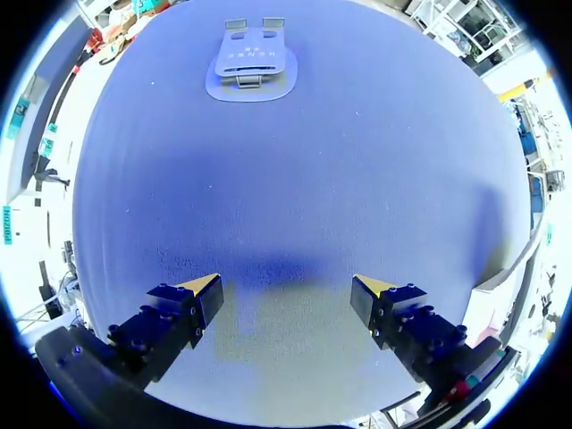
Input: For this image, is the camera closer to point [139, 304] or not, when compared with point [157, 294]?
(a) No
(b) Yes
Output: a
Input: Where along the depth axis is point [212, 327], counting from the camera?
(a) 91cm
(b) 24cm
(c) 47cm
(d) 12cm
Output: d
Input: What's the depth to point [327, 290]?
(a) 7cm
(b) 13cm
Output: b
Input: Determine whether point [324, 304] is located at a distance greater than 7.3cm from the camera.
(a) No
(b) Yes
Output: b
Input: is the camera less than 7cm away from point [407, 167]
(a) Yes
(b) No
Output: b
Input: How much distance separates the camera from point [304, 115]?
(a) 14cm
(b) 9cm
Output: a
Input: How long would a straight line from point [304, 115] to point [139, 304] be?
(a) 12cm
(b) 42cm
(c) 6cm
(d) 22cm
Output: d
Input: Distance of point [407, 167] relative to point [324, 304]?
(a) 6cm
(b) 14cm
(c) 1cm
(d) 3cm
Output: b
